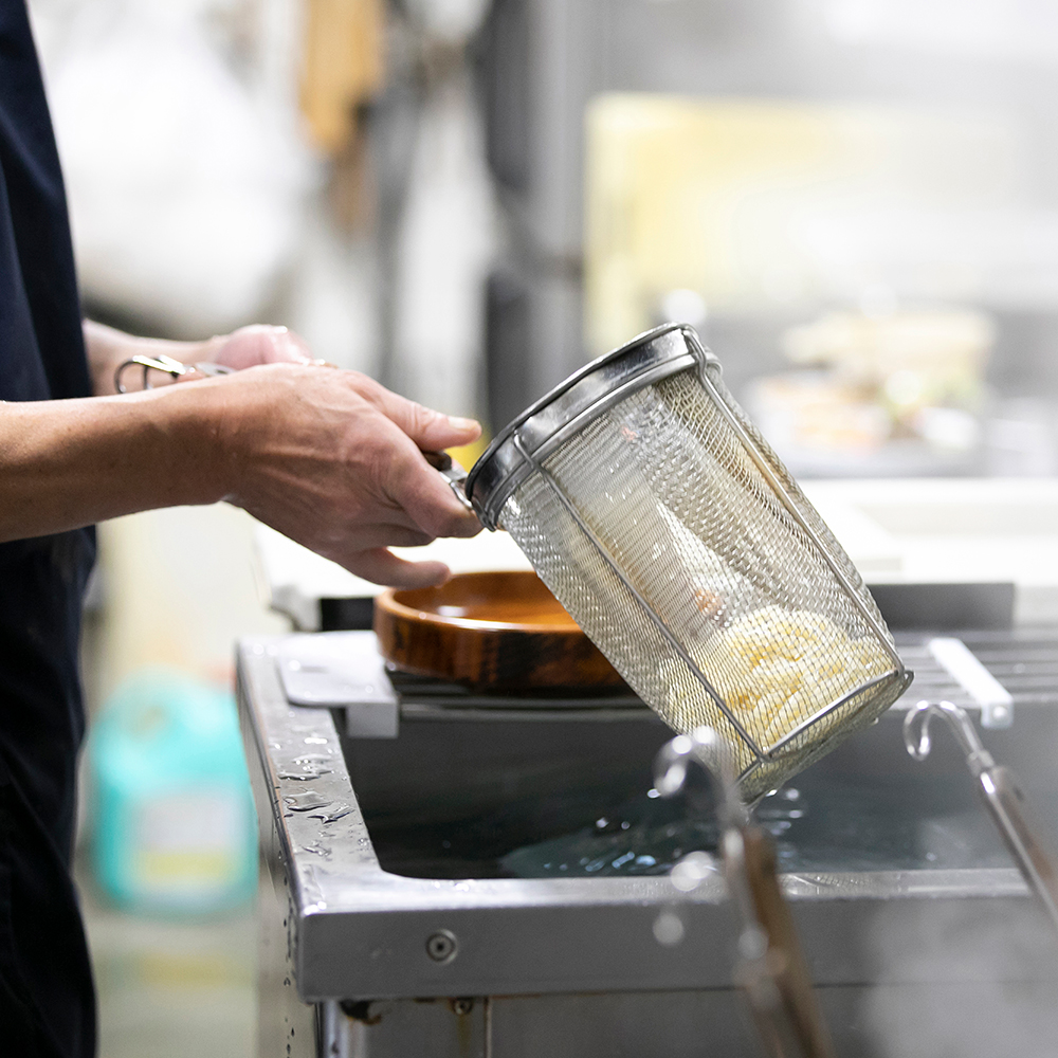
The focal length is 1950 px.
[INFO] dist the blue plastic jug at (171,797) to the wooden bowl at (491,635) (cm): 117.4
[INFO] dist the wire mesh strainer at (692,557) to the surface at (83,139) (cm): 146.9
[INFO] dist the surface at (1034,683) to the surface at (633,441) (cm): 33.1
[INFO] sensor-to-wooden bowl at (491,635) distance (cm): 103.7
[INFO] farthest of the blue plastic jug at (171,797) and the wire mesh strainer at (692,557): blue plastic jug
